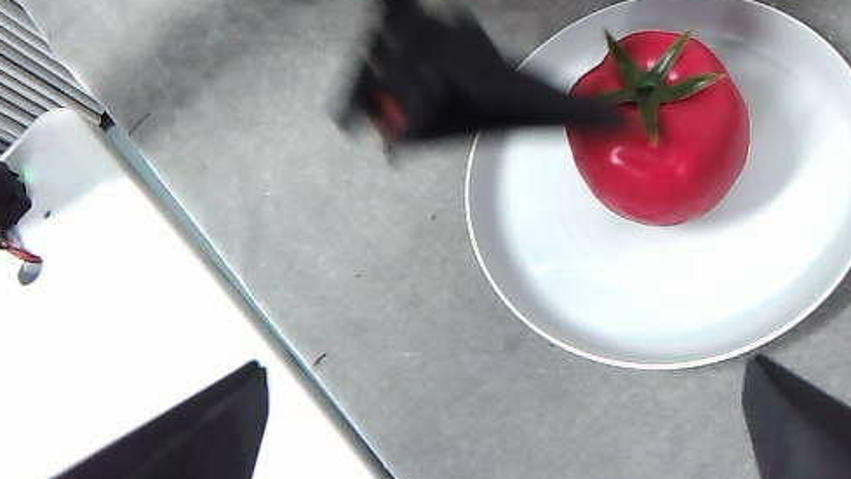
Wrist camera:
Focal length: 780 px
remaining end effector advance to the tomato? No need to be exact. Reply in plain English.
It's 0.20 metres.
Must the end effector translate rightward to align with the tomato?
Yes
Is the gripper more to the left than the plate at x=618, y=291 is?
Yes
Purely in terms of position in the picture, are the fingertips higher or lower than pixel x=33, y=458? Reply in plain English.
In the picture, the fingertips appear higher than pixel x=33, y=458.
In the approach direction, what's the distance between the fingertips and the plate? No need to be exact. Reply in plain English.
About 0.21 metres, forward only.
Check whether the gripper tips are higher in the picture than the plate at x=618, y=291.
No.
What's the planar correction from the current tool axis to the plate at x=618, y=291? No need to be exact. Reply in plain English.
It's 0.05 metres to the right and 0.10 metres down in the gripper's frame.
